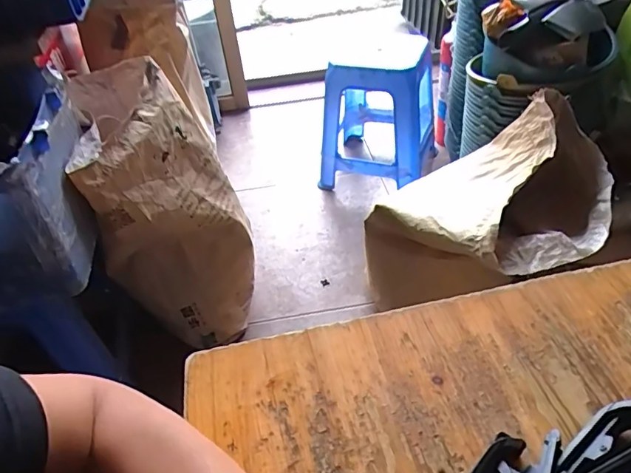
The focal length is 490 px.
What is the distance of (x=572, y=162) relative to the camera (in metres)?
0.975

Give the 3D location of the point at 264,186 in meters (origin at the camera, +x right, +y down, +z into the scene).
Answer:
(-0.172, -0.170, 1.653)

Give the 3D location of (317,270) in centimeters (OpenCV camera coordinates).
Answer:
(0.5, 9.9, 143.2)

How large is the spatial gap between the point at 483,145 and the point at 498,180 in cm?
13.2

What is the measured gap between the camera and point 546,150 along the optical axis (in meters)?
0.967

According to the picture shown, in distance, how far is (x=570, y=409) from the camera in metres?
0.309

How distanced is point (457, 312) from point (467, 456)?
110mm

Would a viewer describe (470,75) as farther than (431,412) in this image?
Yes

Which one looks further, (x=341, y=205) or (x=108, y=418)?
(x=341, y=205)

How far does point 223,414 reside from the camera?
12.84 inches

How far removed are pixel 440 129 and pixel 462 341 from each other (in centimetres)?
157.1

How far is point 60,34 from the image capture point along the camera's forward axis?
1.165 meters

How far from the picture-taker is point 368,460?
0.297 m

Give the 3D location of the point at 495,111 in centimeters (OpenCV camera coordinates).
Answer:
(42.3, -29.4, 114.3)

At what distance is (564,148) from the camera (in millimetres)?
976

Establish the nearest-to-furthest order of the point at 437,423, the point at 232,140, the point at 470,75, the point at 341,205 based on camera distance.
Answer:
the point at 437,423 < the point at 470,75 < the point at 341,205 < the point at 232,140

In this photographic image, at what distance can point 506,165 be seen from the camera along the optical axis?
3.482 ft

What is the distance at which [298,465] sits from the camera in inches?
11.69

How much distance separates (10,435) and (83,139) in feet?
2.428

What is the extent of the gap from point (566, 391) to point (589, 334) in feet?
0.171

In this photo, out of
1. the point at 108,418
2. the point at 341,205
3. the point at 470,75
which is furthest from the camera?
the point at 341,205

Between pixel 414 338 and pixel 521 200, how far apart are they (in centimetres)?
77.4

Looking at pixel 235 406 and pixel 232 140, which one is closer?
pixel 235 406
